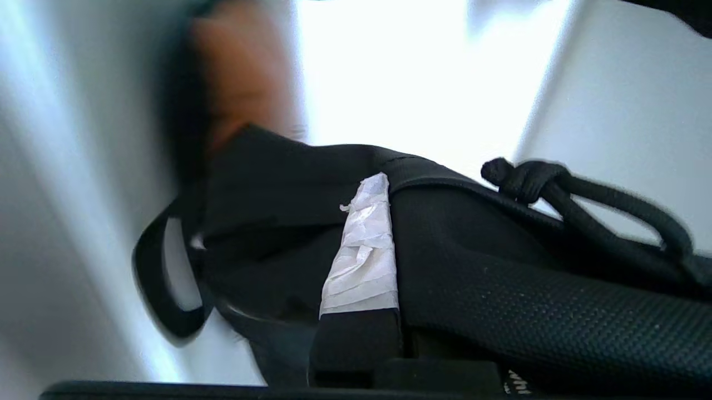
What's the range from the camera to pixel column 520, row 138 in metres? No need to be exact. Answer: Roughly 0.93 m from the viewpoint.
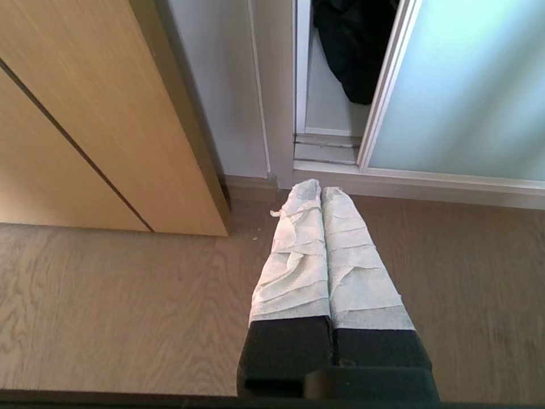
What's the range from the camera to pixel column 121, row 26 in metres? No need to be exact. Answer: Roughly 0.30 m from the viewpoint.
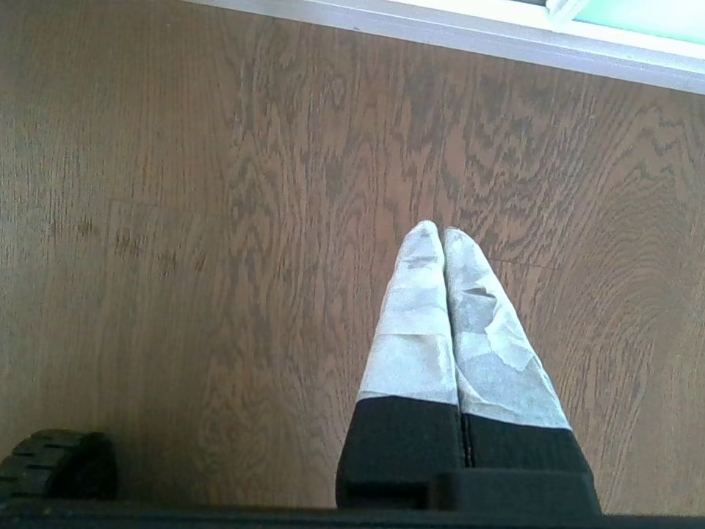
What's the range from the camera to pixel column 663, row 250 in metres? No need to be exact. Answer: Roughly 0.50 m from the viewpoint.
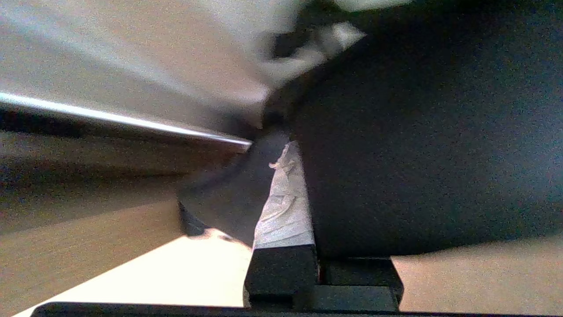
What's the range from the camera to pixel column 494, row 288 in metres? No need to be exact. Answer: Roughly 0.48 m from the viewpoint.
